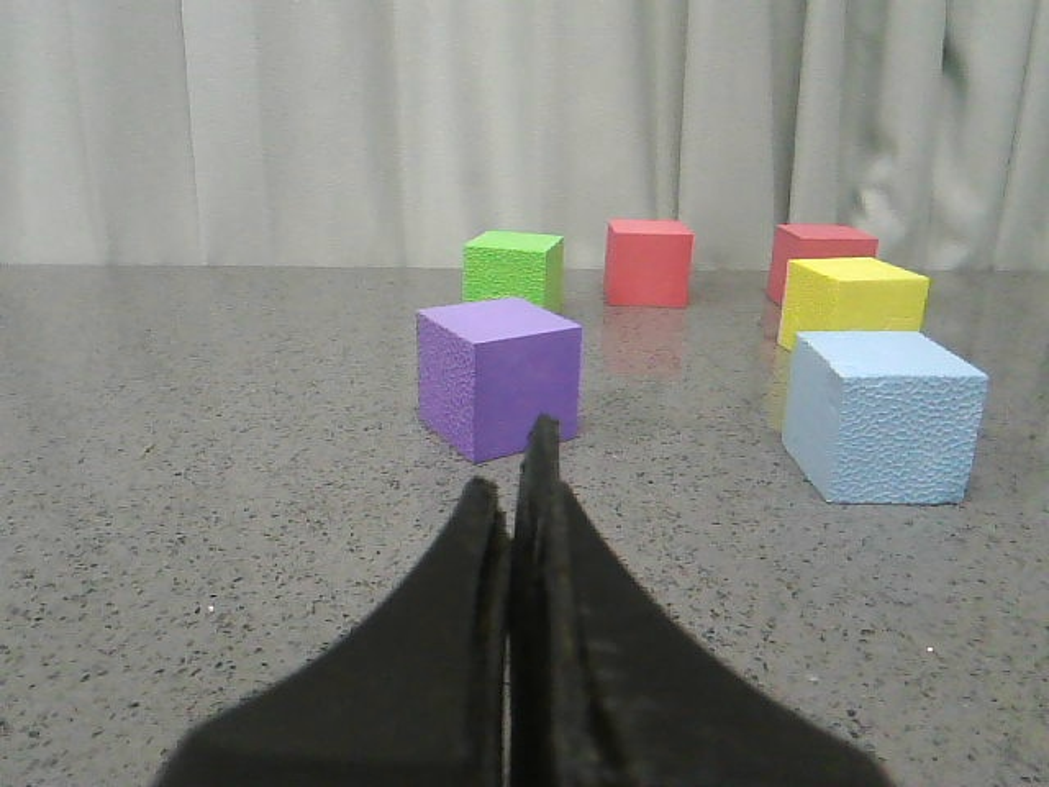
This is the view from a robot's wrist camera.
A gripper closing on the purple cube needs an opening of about 3.2 in.
